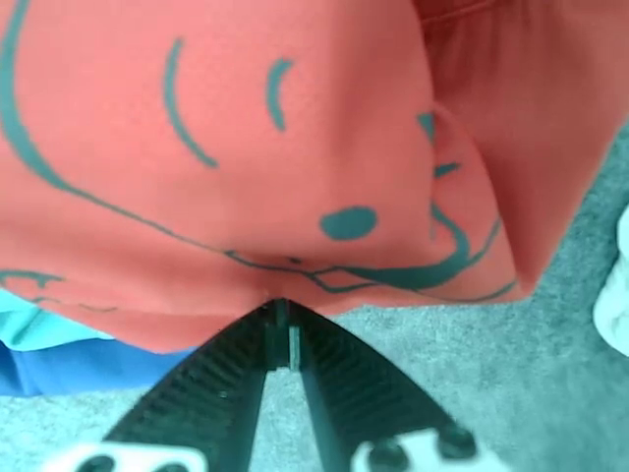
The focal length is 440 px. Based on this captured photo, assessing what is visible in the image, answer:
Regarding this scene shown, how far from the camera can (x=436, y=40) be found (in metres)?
0.117

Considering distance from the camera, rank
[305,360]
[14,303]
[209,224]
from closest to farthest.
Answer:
[209,224], [305,360], [14,303]

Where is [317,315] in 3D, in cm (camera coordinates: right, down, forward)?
(0.1, 2.1, 12.2)

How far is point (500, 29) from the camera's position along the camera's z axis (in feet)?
0.372

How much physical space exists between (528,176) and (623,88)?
0.101 feet

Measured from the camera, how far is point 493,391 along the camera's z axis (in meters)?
0.199

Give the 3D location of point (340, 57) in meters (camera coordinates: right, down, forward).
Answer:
(0.004, -0.025, 0.063)

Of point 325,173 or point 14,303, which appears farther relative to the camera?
point 14,303

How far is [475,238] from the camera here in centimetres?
9.3

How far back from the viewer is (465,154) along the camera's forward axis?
10.6cm

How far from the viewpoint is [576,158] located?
113 mm

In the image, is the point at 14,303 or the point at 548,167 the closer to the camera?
the point at 548,167

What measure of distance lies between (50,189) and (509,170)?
103mm

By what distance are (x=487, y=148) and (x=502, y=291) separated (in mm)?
37

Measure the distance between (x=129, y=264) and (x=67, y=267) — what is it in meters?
0.013

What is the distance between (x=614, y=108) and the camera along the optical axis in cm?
11.0

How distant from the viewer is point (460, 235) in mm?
90

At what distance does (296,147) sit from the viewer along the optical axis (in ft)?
0.215

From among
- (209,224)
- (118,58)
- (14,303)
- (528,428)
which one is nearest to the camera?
(118,58)

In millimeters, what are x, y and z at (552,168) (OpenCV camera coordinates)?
(61, -17, 114)

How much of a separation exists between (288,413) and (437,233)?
146 mm

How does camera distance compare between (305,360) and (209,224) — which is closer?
(209,224)

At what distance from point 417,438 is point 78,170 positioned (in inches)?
2.85
